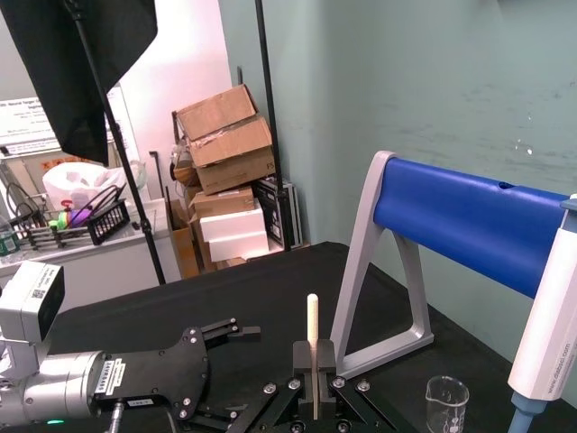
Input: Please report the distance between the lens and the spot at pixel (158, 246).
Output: The spot at pixel (158, 246) lies at roughly 1.20 meters from the camera.
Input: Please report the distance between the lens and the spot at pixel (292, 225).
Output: The spot at pixel (292, 225) lies at roughly 1.76 meters from the camera.
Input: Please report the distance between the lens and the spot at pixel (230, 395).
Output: The spot at pixel (230, 395) lies at roughly 0.44 meters from the camera.
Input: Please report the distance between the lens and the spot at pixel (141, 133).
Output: The spot at pixel (141, 133) lies at roughly 2.40 meters from the camera.
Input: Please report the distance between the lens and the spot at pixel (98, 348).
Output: The spot at pixel (98, 348) lies at roughly 0.56 meters from the camera.
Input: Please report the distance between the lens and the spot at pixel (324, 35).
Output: The spot at pixel (324, 35) lies at roughly 1.19 meters from the camera.
